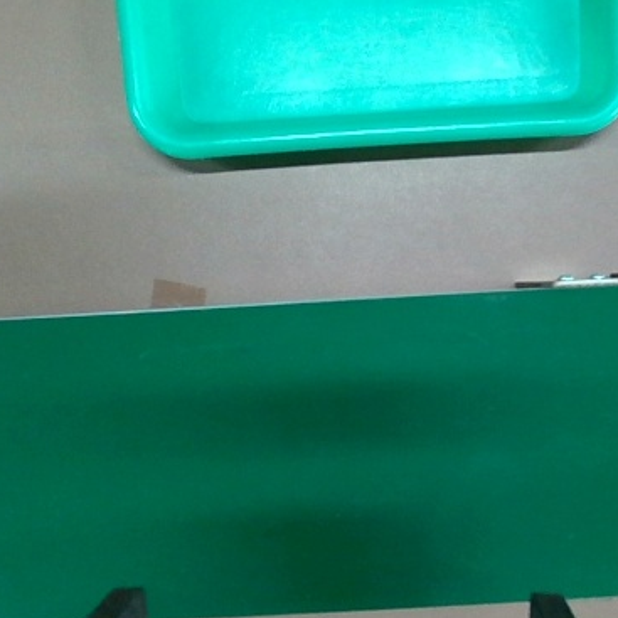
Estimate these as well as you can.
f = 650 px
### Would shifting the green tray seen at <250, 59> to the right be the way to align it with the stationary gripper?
Yes

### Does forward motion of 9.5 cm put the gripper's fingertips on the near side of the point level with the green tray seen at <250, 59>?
Yes

